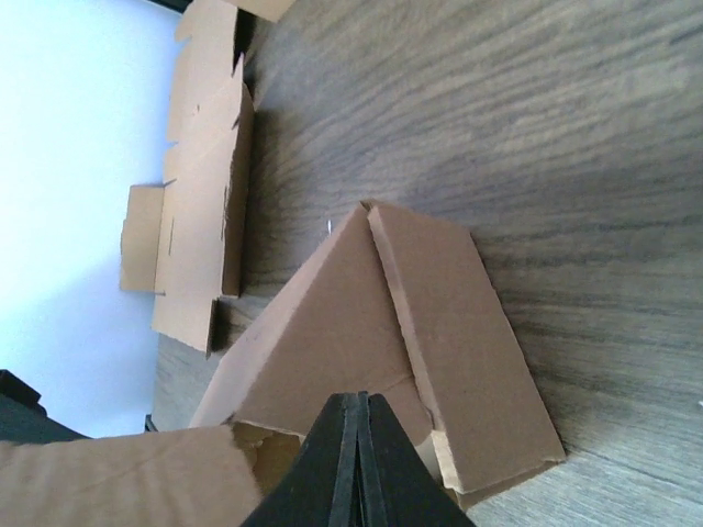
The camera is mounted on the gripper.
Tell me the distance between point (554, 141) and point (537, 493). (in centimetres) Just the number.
12.1
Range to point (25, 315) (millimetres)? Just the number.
640
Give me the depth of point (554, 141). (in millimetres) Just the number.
151
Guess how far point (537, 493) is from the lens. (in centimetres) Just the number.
14.3
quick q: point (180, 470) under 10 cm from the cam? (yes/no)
Yes.
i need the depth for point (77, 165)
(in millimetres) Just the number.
680
